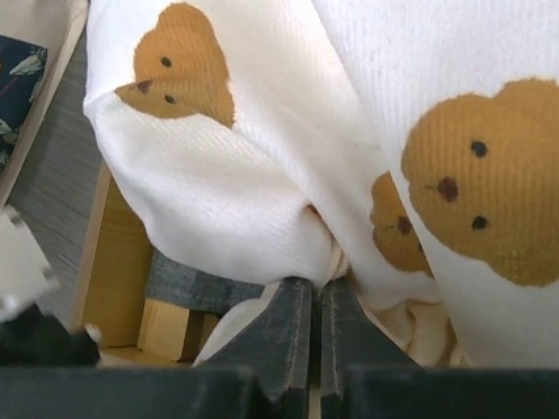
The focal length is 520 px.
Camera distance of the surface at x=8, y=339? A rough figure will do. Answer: approx. 10 cm
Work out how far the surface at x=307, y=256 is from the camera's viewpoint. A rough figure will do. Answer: approx. 13 cm
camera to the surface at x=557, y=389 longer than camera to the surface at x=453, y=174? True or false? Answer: false
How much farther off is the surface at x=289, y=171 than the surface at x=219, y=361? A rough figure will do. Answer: approx. 5 cm
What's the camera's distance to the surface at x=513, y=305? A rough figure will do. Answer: approx. 13 cm
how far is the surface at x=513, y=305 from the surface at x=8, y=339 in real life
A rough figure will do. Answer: approx. 11 cm
